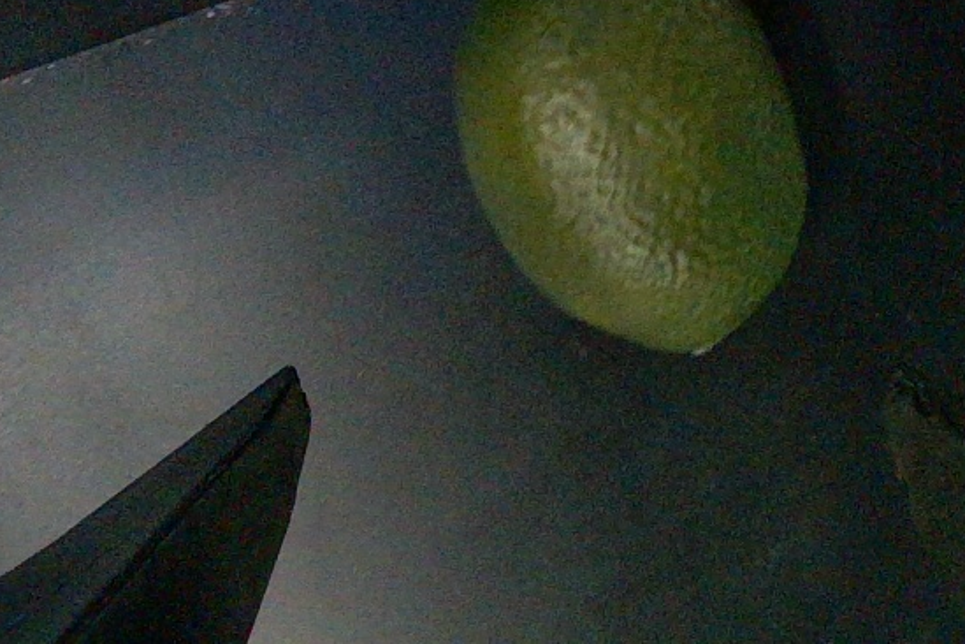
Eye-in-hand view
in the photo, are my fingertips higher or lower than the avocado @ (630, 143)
In the photo, the fingertips appear lower than the avocado @ (630, 143).
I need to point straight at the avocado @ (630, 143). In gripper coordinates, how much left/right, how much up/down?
The alignment correction needed for the avocado @ (630, 143) in the gripper frame is 0.4 in to the right and 1.0 in up.
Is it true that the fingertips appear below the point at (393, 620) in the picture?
No.
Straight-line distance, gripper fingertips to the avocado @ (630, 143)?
The fingertips are 1.6 in from the avocado @ (630, 143).
